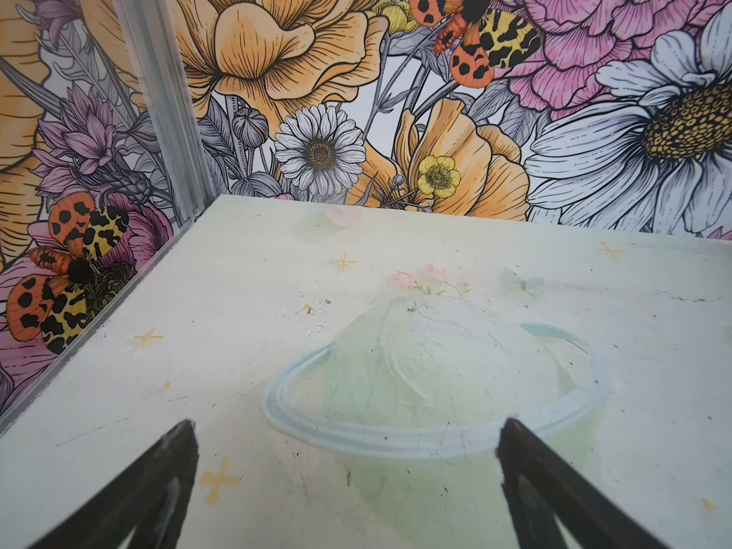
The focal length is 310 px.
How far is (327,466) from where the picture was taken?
200 millimetres

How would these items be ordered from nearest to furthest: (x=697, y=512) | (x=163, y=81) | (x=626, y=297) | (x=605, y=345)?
(x=697, y=512) → (x=605, y=345) → (x=626, y=297) → (x=163, y=81)

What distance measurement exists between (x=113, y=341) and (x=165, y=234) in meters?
0.215

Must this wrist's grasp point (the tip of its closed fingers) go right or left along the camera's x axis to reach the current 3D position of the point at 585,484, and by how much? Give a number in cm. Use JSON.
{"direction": "right", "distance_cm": 5.5}

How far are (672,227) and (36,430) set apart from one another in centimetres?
72.1

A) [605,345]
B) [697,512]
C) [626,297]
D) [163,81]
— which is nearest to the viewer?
[697,512]

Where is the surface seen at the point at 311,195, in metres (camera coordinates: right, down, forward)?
(-0.086, -0.116, 0.472)

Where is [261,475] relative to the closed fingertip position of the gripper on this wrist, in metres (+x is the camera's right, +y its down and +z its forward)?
(-0.061, 0.069, 0.098)

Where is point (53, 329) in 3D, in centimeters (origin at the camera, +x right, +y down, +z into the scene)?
(-30.3, 5.0, 28.3)

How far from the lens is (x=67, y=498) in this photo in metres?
0.177

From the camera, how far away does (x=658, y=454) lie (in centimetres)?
22.2

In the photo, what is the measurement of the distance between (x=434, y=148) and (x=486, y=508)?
368mm

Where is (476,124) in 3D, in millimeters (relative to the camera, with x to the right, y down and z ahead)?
(138, -179, 394)

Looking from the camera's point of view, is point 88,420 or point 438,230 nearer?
point 88,420

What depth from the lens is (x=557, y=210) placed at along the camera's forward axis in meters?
0.452

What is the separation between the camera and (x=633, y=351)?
0.938 ft

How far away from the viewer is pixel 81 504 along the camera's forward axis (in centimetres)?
17.6

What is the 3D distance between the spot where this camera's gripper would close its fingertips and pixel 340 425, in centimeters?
13.4

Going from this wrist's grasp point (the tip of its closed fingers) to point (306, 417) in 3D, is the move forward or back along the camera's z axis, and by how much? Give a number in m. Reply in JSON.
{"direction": "forward", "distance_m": 0.126}

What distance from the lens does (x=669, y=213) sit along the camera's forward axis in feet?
1.454

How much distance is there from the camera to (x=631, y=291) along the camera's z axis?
34.6cm

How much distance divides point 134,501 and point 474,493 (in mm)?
192

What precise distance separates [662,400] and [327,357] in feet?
0.861

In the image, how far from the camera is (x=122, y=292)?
0.357 m

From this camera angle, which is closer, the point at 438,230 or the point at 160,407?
the point at 160,407

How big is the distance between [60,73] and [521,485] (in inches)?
17.08

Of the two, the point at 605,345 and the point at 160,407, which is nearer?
the point at 160,407
